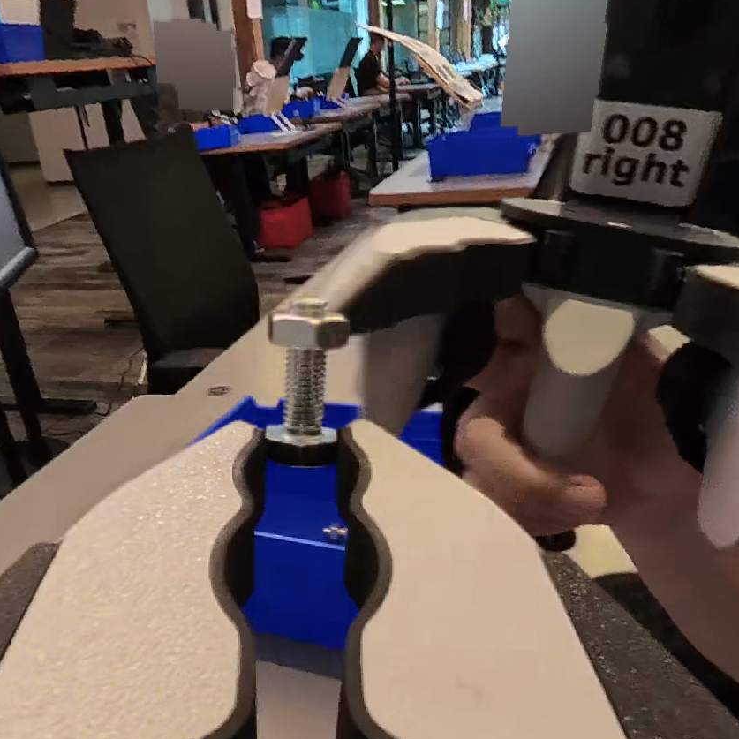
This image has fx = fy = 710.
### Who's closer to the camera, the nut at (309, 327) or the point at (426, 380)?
The nut at (309, 327)

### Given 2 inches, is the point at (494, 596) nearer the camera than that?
No

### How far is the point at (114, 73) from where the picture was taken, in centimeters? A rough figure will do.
291 centimeters

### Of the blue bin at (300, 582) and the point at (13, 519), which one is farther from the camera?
The point at (13, 519)

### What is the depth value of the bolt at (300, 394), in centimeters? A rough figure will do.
13 centimeters

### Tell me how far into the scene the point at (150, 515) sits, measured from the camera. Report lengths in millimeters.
96 millimeters

